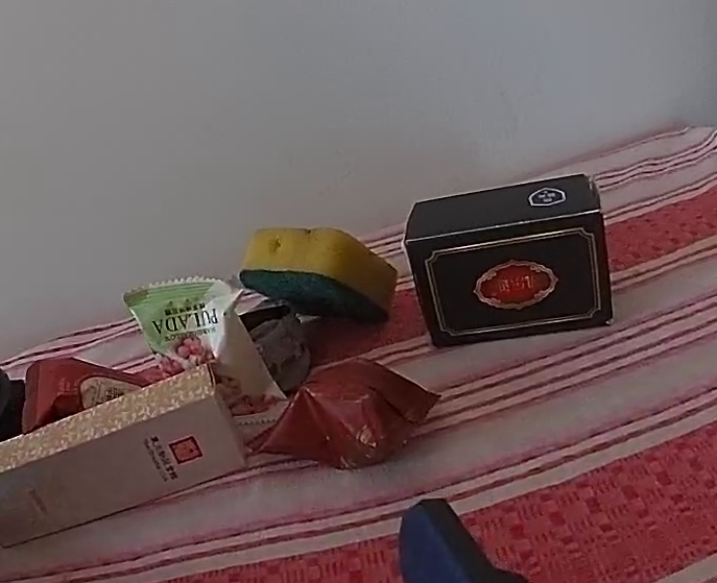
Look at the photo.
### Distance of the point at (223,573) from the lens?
206 millimeters

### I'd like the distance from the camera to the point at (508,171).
466 millimeters

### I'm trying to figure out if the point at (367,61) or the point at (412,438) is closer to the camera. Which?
the point at (412,438)

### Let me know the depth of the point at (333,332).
339 millimeters

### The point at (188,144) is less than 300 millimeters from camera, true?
no

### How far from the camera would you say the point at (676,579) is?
162 millimeters

